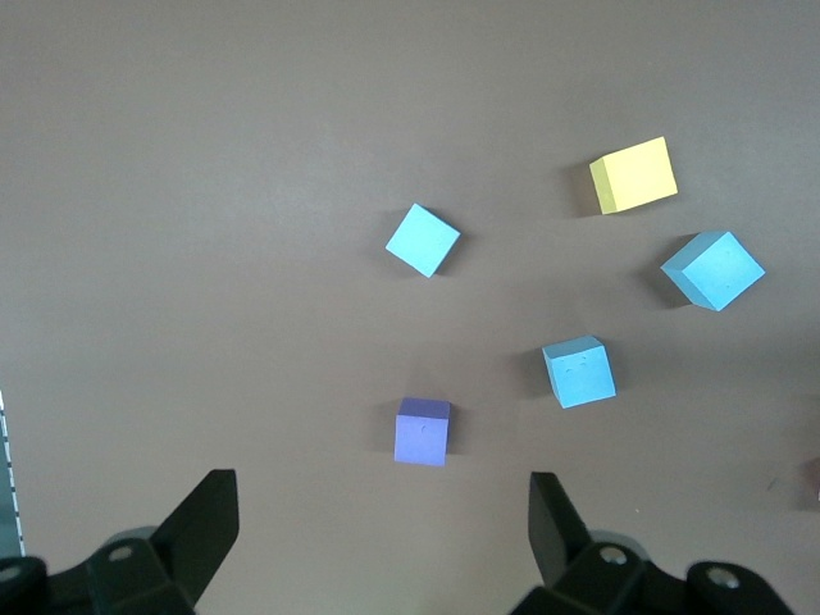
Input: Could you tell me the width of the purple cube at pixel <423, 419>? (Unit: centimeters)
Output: 5.9 cm or so.
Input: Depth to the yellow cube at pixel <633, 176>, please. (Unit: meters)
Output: Roughly 0.511 m.
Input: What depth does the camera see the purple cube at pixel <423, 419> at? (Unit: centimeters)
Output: 58.0 cm, roughly.
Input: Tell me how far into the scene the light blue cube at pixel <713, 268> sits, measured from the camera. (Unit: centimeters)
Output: It's 51.7 cm away.
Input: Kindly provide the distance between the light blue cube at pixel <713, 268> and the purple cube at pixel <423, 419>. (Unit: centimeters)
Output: The distance is about 35.3 cm.
